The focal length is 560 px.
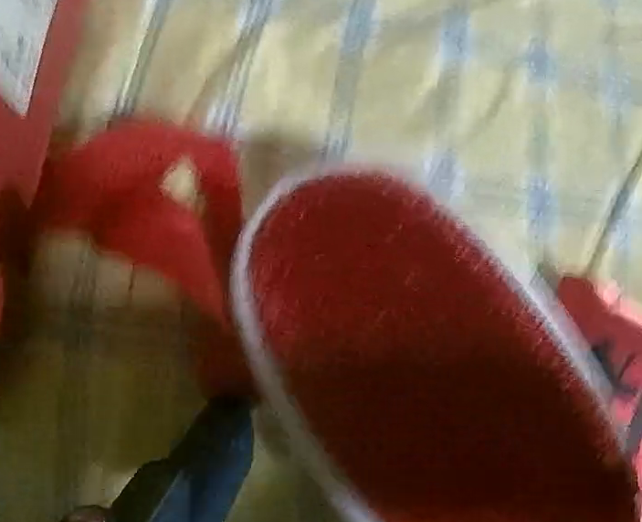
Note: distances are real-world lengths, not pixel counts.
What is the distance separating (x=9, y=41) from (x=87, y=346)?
0.219 feet

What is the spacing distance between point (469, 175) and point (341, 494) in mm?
92

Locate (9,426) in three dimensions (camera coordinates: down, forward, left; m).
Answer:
(0.037, 0.113, 0.075)

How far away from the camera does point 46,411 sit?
0.379 feet

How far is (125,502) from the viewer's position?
0.263 feet

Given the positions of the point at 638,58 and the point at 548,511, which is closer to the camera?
the point at 548,511

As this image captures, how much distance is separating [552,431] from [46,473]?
0.109 meters

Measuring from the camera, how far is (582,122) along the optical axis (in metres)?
0.158

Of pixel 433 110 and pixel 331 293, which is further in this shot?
pixel 433 110

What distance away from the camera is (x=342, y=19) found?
0.150 m

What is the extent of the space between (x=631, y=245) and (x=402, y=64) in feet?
0.287

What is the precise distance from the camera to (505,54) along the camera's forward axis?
158mm

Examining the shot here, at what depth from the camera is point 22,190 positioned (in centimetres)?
10.9

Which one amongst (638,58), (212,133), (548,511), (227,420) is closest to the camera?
(548,511)

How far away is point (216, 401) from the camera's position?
112mm

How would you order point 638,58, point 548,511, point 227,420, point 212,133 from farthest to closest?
1. point 638,58
2. point 212,133
3. point 227,420
4. point 548,511

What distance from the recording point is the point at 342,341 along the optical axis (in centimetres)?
9.6

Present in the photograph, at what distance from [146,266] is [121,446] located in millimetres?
40

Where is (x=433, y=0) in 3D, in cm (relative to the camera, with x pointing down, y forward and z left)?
(-8.0, 15.7, -3.1)

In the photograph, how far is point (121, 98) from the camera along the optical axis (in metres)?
0.136

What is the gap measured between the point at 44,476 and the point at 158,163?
76 millimetres

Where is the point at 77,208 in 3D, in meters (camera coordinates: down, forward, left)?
(-0.011, 0.118, 0.055)

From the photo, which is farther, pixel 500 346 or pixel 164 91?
pixel 164 91
